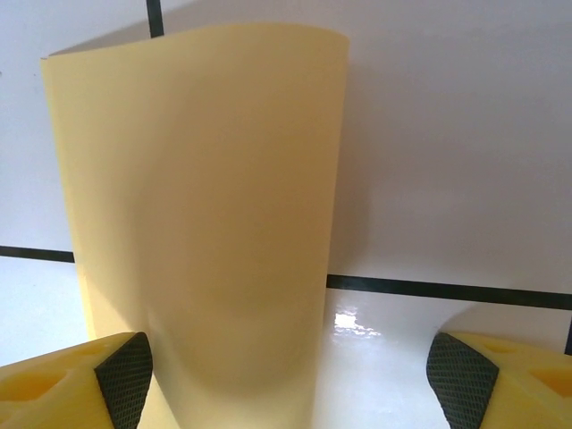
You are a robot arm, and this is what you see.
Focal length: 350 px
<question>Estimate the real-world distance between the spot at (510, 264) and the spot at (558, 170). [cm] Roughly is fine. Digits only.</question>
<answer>2</answer>
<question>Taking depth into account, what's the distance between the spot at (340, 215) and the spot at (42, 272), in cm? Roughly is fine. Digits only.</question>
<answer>11</answer>
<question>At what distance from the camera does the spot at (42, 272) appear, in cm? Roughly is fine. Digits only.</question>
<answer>12</answer>
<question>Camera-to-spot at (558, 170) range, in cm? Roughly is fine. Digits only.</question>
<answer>7</answer>
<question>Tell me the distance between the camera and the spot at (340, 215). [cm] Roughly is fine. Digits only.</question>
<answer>9</answer>
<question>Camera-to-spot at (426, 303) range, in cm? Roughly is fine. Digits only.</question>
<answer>9</answer>
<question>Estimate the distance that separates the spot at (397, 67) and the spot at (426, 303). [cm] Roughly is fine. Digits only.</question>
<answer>6</answer>
